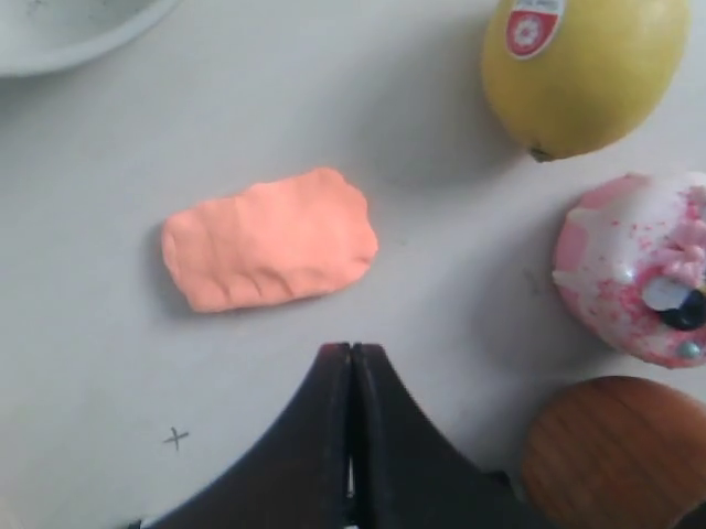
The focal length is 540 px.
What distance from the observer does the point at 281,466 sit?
0.071 metres

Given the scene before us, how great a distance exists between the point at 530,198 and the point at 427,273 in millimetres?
49

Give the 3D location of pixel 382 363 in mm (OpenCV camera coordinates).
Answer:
(6, 24, 105)

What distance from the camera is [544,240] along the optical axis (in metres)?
0.211

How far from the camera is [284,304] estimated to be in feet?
0.669

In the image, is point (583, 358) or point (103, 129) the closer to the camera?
point (103, 129)

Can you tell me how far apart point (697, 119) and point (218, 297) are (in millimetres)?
193

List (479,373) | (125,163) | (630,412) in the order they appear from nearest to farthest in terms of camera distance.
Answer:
1. (630,412)
2. (125,163)
3. (479,373)

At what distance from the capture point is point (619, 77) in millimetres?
151

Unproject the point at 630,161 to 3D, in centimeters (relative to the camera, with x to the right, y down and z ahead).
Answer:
(10.7, -3.0, 21.1)

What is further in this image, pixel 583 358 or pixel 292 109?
pixel 583 358

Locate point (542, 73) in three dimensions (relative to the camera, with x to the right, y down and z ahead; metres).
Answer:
(0.055, -0.048, 0.157)

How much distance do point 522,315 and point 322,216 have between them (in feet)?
0.290

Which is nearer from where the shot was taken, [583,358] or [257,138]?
[257,138]

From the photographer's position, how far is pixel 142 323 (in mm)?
200

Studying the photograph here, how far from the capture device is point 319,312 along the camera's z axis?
0.206 meters

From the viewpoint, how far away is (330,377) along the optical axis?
9.8cm

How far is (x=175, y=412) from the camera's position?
8.06 inches

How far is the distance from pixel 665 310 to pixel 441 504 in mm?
139

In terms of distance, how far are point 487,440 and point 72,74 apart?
0.673ft

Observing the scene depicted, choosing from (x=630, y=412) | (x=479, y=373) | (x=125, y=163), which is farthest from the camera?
(x=479, y=373)

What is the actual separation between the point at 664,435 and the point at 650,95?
0.325 feet

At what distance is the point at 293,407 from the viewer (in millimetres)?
88
